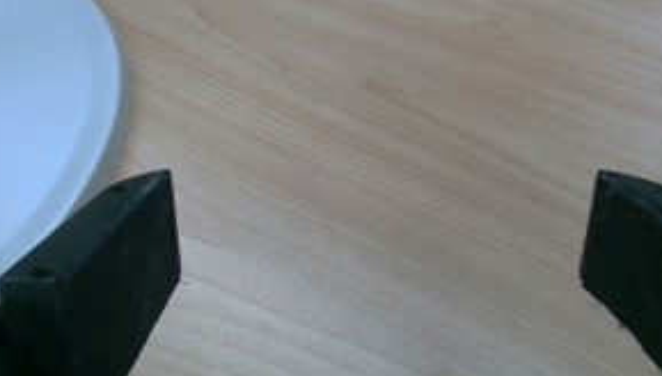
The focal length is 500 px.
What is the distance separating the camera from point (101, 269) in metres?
0.071

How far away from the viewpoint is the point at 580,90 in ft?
0.704

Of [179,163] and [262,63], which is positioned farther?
[262,63]

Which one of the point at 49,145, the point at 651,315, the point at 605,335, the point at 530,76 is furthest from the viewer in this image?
the point at 530,76

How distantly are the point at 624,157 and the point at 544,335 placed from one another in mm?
85

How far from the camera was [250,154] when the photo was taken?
0.198 meters

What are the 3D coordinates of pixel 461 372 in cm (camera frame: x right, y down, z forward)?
(4.2, 5.8, 16.0)

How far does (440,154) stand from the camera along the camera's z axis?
0.198 m

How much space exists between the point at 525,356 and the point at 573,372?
0.61 inches

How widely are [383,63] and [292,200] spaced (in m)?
0.079

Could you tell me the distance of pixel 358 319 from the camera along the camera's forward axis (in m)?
0.168

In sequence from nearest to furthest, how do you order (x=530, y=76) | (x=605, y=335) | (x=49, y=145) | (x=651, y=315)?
1. (x=651, y=315)
2. (x=605, y=335)
3. (x=49, y=145)
4. (x=530, y=76)

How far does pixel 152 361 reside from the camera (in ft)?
0.529

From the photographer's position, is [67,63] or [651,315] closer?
[651,315]

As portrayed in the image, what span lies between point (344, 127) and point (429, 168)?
3.8 cm

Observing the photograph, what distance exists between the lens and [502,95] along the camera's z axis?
0.213 metres

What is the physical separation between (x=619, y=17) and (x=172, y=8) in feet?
0.713

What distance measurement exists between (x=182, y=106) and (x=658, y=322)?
181 millimetres

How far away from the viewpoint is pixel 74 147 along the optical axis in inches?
7.35

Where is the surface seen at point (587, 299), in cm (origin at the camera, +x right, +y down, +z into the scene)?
(8.8, 3.8, 17.2)

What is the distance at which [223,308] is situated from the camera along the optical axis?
16.9 cm

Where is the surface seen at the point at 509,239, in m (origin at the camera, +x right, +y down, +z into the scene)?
(0.065, 0.019, 0.182)

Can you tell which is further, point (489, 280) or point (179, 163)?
point (179, 163)
